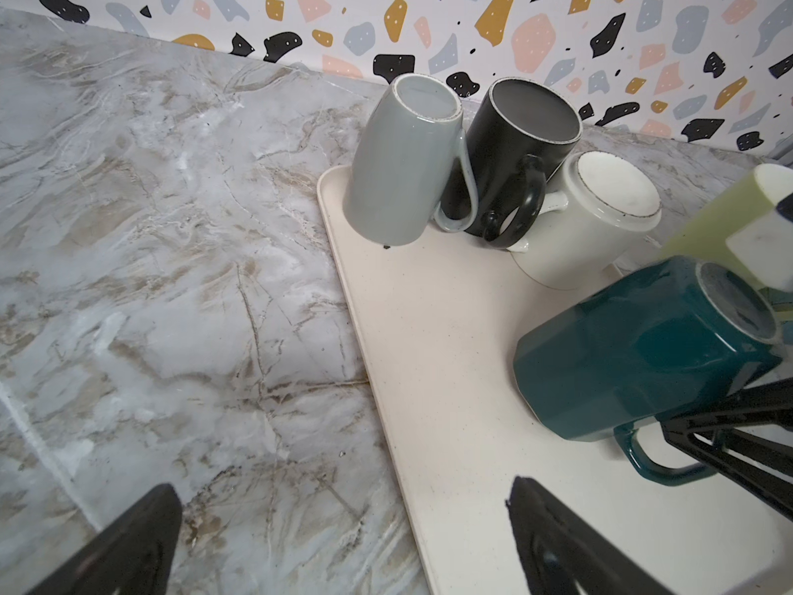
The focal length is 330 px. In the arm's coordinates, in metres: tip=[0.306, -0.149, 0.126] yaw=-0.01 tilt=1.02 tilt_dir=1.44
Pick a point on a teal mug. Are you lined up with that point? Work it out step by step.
Teal mug: at (638, 350)
Where the gripper would land if lowered straight down: (310, 512)
Offset right in the image ≈ 0.159 m
Offset up in the image ≈ 0.066 m
Image right, in the arm's axes = (cos(yaw), sin(yaw)) = (cos(-0.01), sin(-0.01)) = (1.000, -0.010)
Image up, in the arm's axes = (-sin(yaw), cos(yaw)) = (0.010, 1.000)
Move = offset right × image right + offset up × image up = 0.159 × (1.000, -0.010) + 0.066 × (0.010, 1.000) = (0.160, 0.064) m
Goal = tip + move = (0.306, -0.149) + (0.160, 0.064) = (0.466, -0.085) m
Distance to move = √(0.160² + 0.064²) = 0.172 m
Lined up (within 0.02 m)? 0.172 ≥ 0.02, so no
